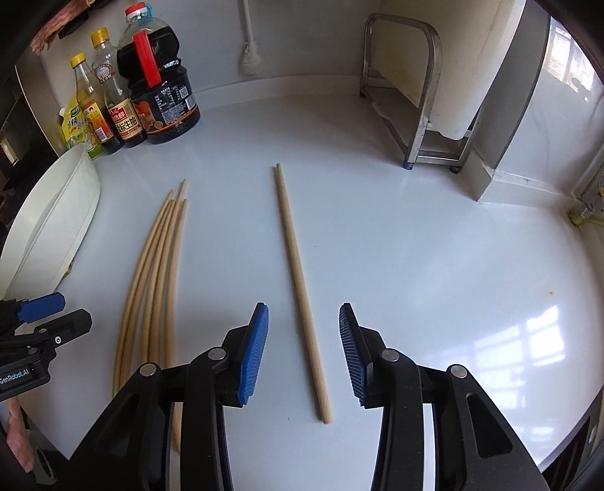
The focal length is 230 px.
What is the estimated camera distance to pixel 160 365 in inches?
5.56

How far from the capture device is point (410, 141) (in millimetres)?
203

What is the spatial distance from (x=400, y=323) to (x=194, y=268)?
0.558ft

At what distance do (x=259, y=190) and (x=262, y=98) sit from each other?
9.72 inches

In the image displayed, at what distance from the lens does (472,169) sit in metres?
0.204

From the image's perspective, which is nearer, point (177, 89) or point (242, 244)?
point (242, 244)

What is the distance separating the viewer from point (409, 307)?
0.159 m

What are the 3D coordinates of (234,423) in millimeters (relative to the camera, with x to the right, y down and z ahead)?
(-47, 114, 124)

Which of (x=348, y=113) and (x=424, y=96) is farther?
(x=348, y=113)

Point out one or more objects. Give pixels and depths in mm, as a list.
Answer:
- metal rack (415, 94): 177 mm

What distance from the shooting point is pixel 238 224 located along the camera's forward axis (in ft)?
0.663

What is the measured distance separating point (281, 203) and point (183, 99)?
0.839ft

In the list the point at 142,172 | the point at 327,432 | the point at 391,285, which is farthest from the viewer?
the point at 142,172

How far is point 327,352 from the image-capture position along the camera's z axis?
14.8 cm

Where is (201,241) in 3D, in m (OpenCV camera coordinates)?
(-0.091, -0.014, 0.195)

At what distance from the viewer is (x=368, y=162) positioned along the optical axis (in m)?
0.237

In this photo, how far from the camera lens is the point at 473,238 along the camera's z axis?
0.609 ft

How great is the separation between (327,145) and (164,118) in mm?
251
